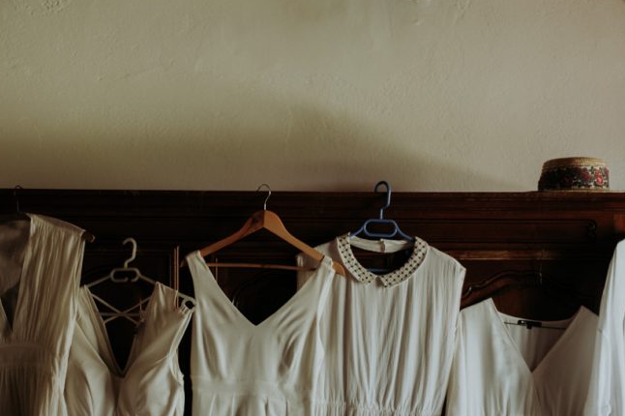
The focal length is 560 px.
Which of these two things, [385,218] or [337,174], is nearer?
[385,218]

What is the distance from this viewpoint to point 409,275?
5.79ft

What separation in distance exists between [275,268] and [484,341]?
0.71 m

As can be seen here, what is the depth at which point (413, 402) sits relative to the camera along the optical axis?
5.75 ft

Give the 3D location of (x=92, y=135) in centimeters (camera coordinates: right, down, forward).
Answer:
(-88, -29, 219)

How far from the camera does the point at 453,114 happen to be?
7.42 ft

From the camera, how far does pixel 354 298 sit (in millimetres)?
1765

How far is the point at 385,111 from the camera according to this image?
2.25 metres

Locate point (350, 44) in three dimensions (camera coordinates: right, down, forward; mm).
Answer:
(154, -664, 2254)

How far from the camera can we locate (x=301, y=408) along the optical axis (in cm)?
174

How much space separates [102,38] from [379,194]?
132 cm

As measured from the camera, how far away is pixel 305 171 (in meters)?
2.22

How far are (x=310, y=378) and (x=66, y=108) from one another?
4.64ft

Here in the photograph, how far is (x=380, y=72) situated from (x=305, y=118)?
14.1 inches

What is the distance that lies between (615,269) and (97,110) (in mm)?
1911

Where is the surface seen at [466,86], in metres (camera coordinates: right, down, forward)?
(0.62, -0.49, 2.27)

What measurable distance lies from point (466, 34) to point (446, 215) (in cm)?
91

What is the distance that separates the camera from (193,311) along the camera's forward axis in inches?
66.5

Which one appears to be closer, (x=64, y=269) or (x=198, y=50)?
(x=64, y=269)

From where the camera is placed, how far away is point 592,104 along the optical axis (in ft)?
7.54
